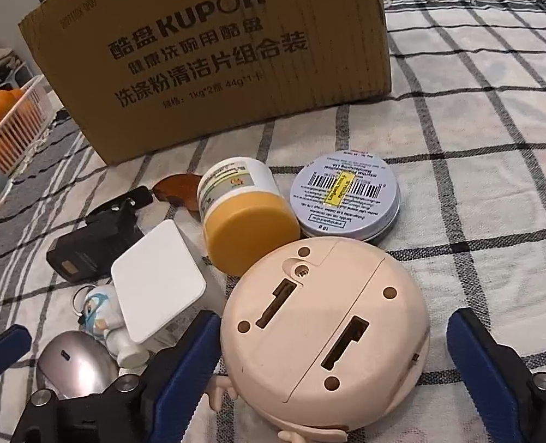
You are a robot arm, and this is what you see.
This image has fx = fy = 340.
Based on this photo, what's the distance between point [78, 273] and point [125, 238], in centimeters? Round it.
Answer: ~5 cm
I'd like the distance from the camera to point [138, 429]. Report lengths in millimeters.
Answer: About 63 mm.
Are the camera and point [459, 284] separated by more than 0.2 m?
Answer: no
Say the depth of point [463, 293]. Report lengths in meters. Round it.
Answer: Estimated at 0.12 m.
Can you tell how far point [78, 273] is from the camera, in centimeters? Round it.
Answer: Somewhere near 19 cm.
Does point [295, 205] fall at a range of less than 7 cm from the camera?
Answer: no
